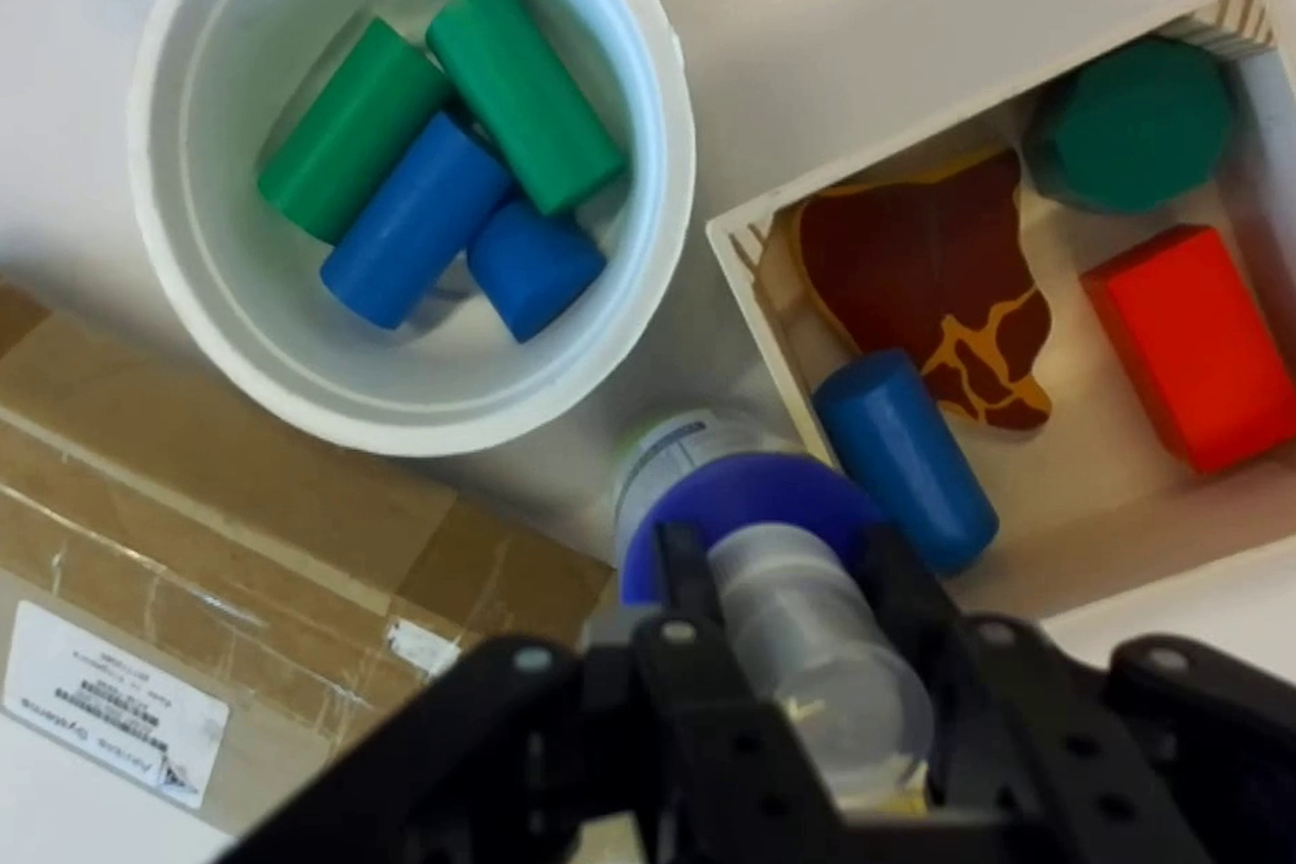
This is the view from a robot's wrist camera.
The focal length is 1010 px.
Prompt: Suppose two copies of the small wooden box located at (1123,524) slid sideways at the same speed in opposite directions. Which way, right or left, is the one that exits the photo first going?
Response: right

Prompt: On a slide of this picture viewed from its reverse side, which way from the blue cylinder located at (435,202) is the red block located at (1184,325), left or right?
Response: left

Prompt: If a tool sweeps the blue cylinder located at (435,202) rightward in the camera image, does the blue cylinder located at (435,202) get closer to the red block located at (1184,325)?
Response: yes

